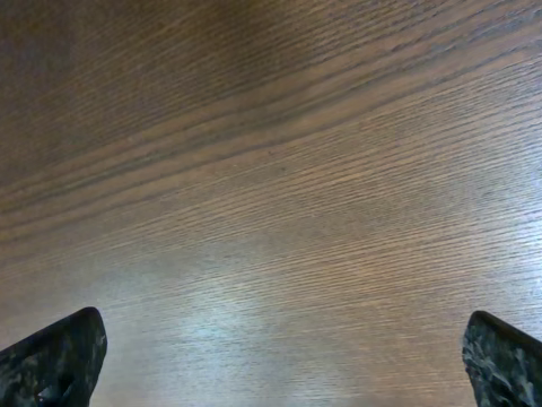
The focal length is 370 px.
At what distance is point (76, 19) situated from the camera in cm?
18.1

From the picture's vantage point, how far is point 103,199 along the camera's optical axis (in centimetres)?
22.8

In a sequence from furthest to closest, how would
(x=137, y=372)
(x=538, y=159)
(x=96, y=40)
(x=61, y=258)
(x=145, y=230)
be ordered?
(x=137, y=372), (x=61, y=258), (x=145, y=230), (x=96, y=40), (x=538, y=159)

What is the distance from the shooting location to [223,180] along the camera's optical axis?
0.20m

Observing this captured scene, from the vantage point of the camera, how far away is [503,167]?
15.7 cm

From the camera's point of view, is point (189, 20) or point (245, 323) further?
point (245, 323)

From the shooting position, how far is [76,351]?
84mm

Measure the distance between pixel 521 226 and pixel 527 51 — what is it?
7.8 cm

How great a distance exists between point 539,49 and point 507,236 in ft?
0.27

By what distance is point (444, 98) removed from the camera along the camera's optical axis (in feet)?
0.50

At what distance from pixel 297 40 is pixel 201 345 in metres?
0.21

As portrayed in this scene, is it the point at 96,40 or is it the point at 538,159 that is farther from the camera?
the point at 96,40

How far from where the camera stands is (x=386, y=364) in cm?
22.7

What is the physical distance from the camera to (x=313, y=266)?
20.8 centimetres

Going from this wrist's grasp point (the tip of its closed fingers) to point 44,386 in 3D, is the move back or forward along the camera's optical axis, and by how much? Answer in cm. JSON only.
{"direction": "back", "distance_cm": 2.0}

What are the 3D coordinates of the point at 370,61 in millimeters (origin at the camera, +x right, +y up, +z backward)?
(42, 60, -153)

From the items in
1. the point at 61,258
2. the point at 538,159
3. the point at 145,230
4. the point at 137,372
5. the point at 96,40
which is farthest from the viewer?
the point at 137,372

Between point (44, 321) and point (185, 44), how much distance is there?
26.0 centimetres

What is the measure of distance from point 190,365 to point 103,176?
0.15m

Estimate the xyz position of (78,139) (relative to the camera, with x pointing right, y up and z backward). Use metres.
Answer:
(-0.110, 0.037, -0.213)

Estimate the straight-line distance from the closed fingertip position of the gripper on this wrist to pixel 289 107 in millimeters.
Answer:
110

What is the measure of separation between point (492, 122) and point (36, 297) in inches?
12.97

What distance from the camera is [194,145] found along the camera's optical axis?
0.636 feet

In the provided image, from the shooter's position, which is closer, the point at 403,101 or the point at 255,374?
the point at 403,101

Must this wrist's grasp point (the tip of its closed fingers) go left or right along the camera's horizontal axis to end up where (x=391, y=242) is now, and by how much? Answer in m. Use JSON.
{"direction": "right", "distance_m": 0.059}

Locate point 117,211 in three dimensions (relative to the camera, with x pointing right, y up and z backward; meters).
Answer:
(-0.094, -0.005, -0.229)

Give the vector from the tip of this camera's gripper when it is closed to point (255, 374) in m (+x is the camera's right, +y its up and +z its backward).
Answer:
(-0.014, -0.089, -0.169)
